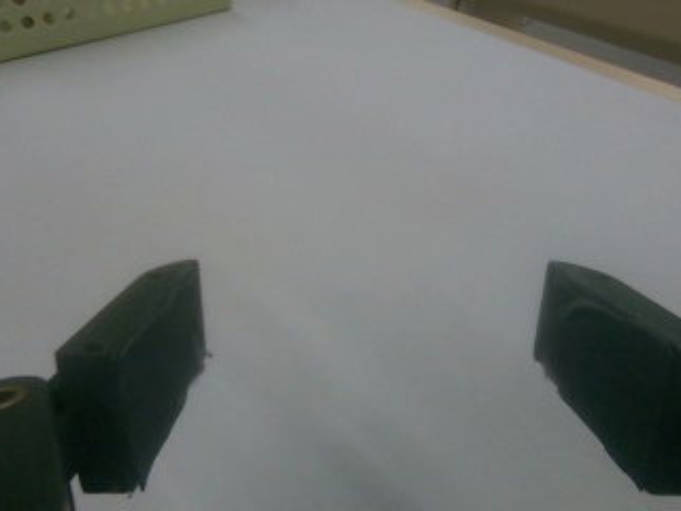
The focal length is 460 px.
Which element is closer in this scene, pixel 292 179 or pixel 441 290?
pixel 441 290

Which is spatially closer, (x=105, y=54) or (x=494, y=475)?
(x=494, y=475)

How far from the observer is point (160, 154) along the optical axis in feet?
0.846

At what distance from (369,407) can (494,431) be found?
4.3 cm

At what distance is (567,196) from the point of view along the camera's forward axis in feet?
0.853

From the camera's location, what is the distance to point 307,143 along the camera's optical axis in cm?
27.8

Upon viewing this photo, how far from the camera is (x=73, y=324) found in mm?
175

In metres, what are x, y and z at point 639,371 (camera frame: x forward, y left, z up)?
(0.072, -0.046, -0.018)

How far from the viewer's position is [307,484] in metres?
0.142

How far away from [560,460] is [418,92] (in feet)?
0.857

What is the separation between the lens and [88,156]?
9.89 inches

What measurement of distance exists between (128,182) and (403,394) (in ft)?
0.575

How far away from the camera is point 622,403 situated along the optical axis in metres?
0.075

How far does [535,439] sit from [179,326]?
0.131 m

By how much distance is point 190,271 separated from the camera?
0.090 metres

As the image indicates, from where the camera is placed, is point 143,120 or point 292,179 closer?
point 292,179

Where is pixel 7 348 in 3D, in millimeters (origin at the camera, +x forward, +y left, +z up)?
(165, 122, -34)
